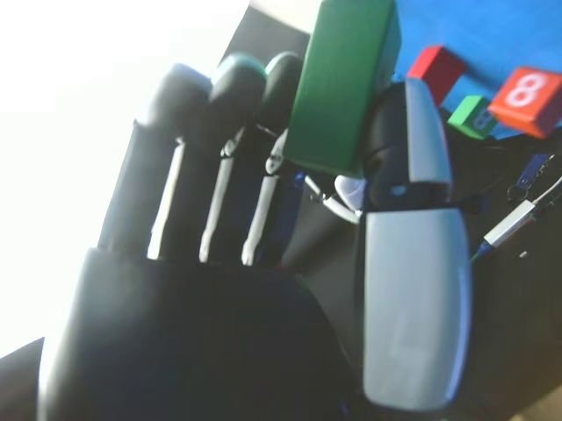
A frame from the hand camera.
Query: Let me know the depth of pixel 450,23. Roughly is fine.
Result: About 7in.
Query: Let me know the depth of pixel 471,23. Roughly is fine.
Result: About 7in.
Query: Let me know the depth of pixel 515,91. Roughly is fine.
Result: About 7in.
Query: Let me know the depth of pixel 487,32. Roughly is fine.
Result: About 7in.
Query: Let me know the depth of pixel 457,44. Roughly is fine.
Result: About 8in.
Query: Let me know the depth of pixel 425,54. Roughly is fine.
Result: About 9in.
